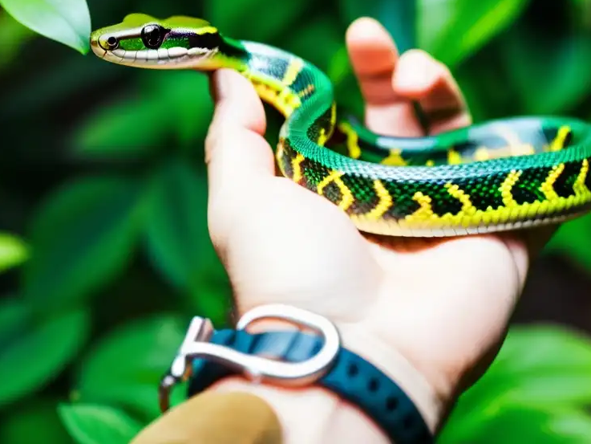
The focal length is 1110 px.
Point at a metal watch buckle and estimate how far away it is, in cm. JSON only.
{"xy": [249, 361], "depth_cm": 30.5}
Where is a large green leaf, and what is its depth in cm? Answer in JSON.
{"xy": [562, 371], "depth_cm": 43.9}
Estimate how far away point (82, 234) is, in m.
0.49
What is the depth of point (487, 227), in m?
0.37
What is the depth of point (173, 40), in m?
0.38
